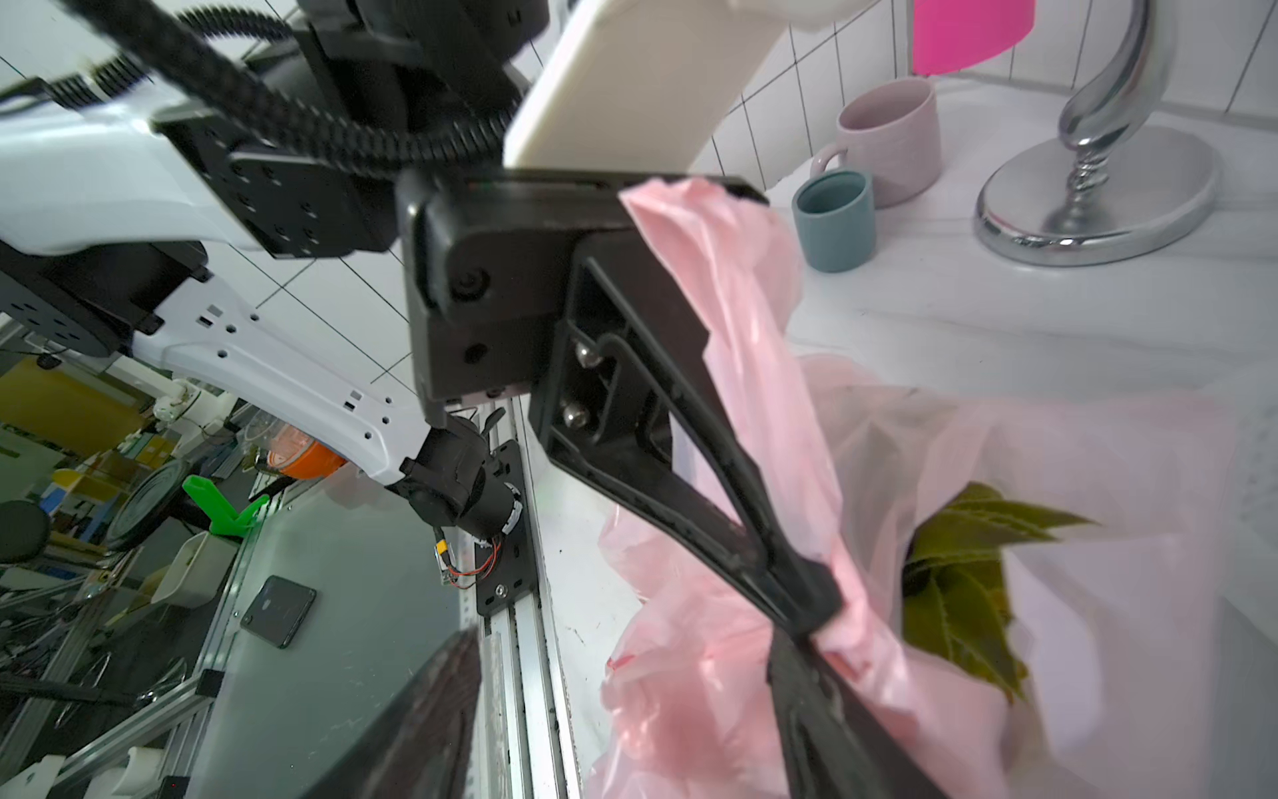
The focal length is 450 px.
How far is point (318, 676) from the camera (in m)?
0.52
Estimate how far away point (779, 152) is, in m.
0.67
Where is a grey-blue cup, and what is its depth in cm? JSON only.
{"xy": [836, 198], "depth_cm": 47.4}
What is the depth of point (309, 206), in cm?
18.2
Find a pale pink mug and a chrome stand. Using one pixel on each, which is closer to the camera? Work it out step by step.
Pale pink mug: pixel (889, 126), depth ~ 44.8 cm
Chrome stand: pixel (1138, 195), depth ~ 35.7 cm
Comparison: 35.7 < 44.8
Closer: chrome stand
